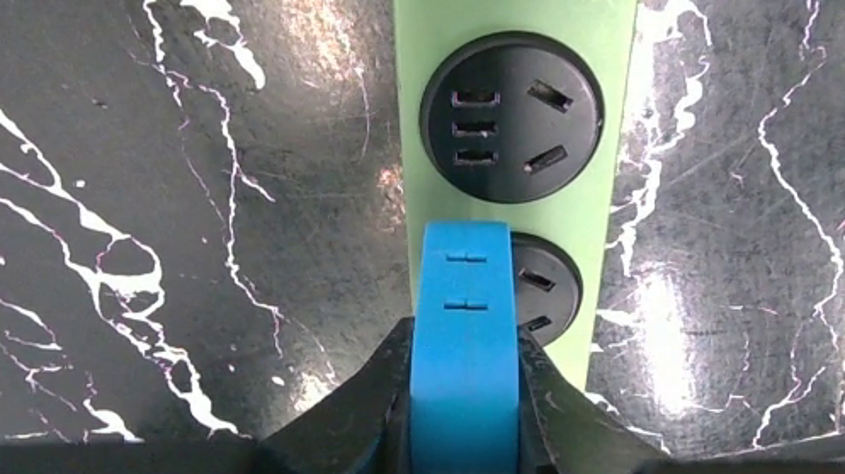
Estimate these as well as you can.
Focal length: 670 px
To be placed on the blue plug block located at (465, 367), does the green power strip have to go down or up in the frame?
down
Are the parallel jaws to the right of the green power strip? Reply YES or NO.
NO
